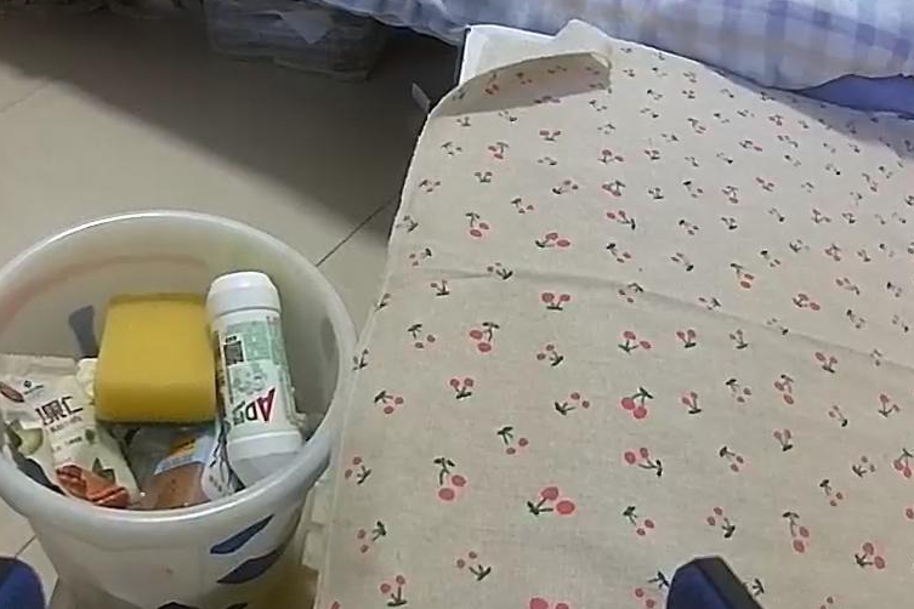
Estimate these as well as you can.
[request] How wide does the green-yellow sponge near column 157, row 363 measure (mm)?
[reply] roughly 57 mm
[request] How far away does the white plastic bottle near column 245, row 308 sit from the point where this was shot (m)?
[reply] Looks like 0.37 m.
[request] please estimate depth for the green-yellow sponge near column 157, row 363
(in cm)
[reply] Roughly 35 cm.
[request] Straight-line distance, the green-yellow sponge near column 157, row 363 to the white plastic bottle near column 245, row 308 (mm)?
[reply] 51 mm or so.
